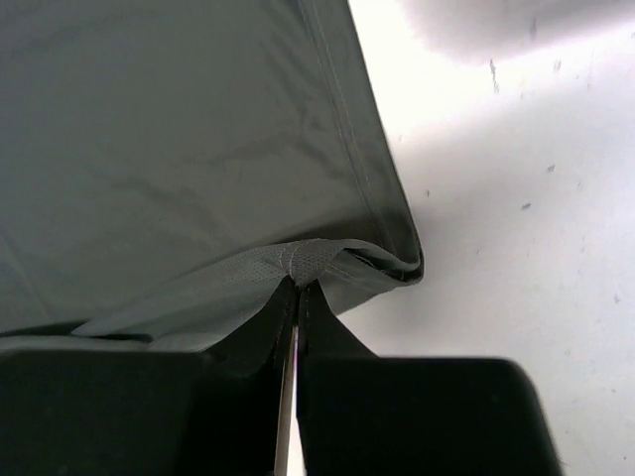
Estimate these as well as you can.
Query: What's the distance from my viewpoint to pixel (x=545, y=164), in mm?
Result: The depth is 197 mm.
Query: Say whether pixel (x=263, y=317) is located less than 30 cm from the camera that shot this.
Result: Yes
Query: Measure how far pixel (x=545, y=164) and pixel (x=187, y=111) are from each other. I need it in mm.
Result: They're about 195 mm apart.
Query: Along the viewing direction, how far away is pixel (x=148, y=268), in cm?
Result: Pixel (x=148, y=268) sits about 25.3 cm away.
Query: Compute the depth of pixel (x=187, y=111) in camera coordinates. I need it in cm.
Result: It's about 21.9 cm away.
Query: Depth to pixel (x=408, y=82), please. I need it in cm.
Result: It's roughly 19.6 cm from the lens.
